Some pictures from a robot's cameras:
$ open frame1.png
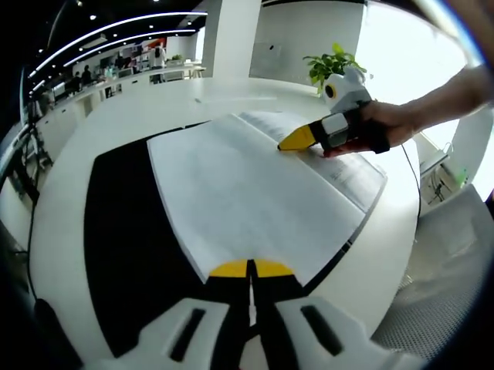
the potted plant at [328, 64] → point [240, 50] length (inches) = 92.8
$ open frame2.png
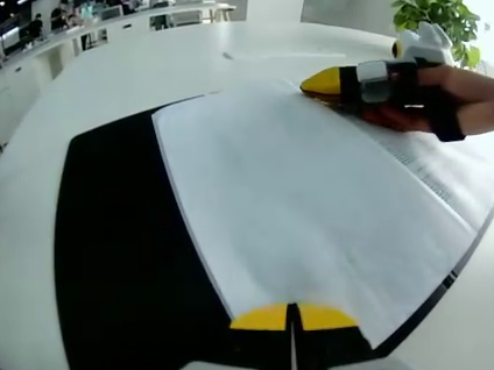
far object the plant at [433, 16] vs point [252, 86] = plant at [433, 16]
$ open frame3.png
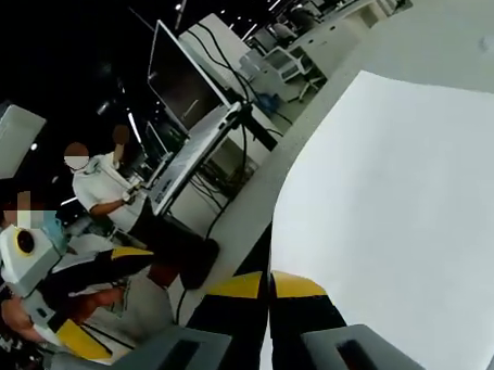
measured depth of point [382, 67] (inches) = 14.5
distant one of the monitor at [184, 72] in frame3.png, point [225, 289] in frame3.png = monitor at [184, 72] in frame3.png
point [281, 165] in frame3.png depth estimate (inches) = 16.7
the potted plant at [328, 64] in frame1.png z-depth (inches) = 24.1
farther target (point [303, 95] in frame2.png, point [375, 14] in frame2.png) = point [375, 14] in frame2.png
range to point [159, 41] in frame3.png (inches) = 15.5
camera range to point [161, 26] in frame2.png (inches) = 128.4
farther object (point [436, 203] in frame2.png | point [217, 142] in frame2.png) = point [217, 142] in frame2.png
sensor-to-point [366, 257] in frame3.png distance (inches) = 6.3
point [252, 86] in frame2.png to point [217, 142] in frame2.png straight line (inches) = 5.1
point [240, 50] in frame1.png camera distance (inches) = 83.5
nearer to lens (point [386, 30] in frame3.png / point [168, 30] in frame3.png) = point [168, 30] in frame3.png
